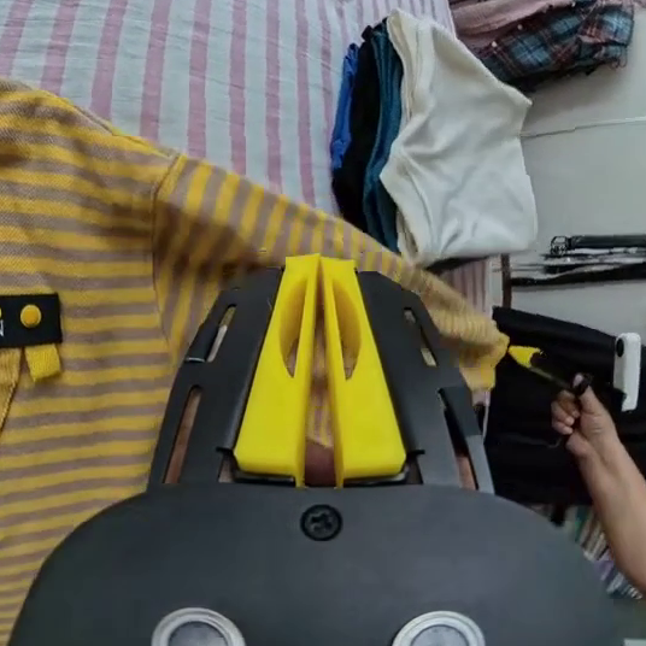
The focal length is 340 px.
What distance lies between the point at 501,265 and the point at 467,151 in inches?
28.26

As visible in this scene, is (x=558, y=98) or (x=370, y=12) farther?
(x=558, y=98)

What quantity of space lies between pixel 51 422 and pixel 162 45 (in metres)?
0.21

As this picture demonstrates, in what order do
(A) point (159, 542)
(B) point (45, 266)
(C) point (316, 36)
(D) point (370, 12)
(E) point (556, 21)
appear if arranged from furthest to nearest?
(E) point (556, 21)
(D) point (370, 12)
(C) point (316, 36)
(B) point (45, 266)
(A) point (159, 542)

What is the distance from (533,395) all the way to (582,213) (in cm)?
46.8

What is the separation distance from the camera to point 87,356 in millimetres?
137

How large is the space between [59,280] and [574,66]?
38.38 inches

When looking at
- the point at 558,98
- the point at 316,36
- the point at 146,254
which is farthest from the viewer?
the point at 558,98

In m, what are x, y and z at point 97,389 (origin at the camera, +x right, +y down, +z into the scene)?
(-0.107, 0.036, 0.142)

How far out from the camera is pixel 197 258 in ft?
0.51

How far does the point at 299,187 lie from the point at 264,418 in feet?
0.59

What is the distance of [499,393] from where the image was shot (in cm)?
81.7

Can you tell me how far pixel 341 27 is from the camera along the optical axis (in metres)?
0.22

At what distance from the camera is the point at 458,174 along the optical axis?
0.831 ft

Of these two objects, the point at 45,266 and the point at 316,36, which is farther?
the point at 316,36

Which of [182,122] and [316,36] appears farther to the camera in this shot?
[316,36]

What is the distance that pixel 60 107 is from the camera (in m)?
0.10

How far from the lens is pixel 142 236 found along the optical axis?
14.5 centimetres

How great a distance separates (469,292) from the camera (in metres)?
0.39

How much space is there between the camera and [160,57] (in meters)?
0.14

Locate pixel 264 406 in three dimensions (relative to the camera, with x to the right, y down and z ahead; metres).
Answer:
(-0.013, 0.019, 0.075)

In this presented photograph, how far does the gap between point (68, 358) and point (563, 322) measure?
91.5 cm

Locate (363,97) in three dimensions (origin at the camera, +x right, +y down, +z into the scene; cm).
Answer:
(3.3, -17.2, 22.2)
